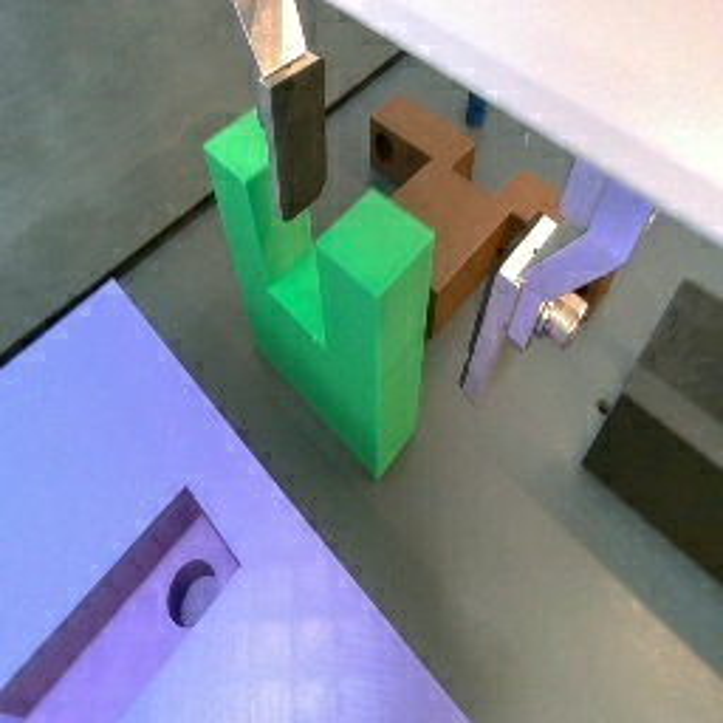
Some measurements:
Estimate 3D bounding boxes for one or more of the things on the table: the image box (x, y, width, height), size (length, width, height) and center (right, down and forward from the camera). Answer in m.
green U-shaped block: [206, 113, 226, 364], [0.099, 0.032, 0.099], [-0.018, -0.017, 0.206] m

